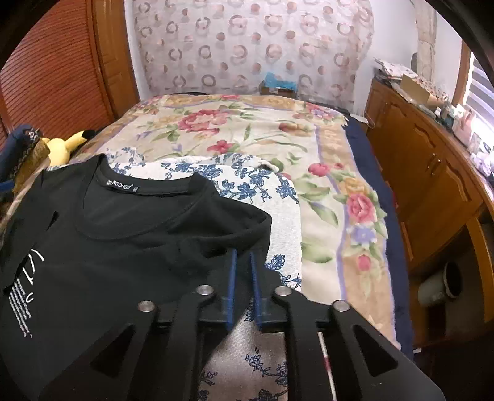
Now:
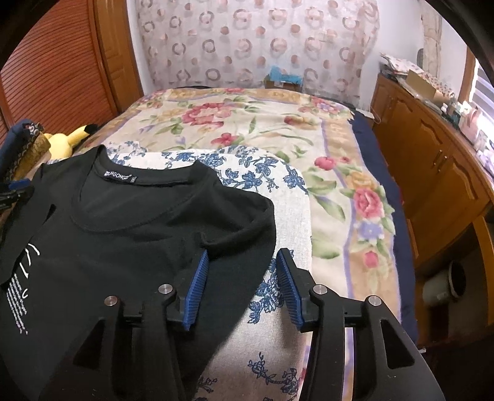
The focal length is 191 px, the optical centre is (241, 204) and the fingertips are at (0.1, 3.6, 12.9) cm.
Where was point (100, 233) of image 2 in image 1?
[104, 241]
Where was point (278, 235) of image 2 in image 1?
[271, 241]
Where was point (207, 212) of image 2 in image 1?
[205, 221]
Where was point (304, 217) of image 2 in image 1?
[295, 225]
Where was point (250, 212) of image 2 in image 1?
[245, 221]
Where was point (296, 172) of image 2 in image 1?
[288, 183]
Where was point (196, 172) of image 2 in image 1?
[195, 183]
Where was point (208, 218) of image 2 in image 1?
[206, 227]
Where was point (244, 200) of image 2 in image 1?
[239, 211]
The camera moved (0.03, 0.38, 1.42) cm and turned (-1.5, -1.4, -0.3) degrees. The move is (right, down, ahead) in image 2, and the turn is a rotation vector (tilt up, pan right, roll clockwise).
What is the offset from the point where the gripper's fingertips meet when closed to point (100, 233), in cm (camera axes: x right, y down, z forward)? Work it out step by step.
Same point in image 1: (104, 241)
Lens distortion: too large to triangulate
Depth ≈ 13.4 cm
Right of the camera ≈ -12.6 cm
Down from the camera ≈ 2.6 cm
From the fingertips = (right, down, depth) − fingertips = (-12.6, 2.6, 13.4) − (0.1, 3.6, 12.9) = (-12.7, -1.0, 0.5) cm
If I closed now, would that point be between the fingertips? no
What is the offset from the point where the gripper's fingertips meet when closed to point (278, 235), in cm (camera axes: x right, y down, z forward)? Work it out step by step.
Same point in image 1: (271, 241)
Lens distortion: small
Corrected for the turn = (271, 241) rotated by (1.5, 1.4, 0.3) degrees = (275, 236)
Parallax in x = 275 − 278 = -3 px, too small to triangulate
Depth ≈ 14.1 cm
Right of the camera = (x − centre x) × depth / focal length = (278 − 241) × 14.1 / 191 = 2.7 cm
Down from the camera = (y − centre y) × depth / focal length = (235 − 204) × 14.1 / 191 = 2.3 cm
From the fingertips = (right, down, depth) − fingertips = (2.7, 2.3, 14.1) − (0.1, 3.6, 12.9) = (2.6, -1.3, 1.2) cm
If I closed now, would that point be between the fingertips? maybe
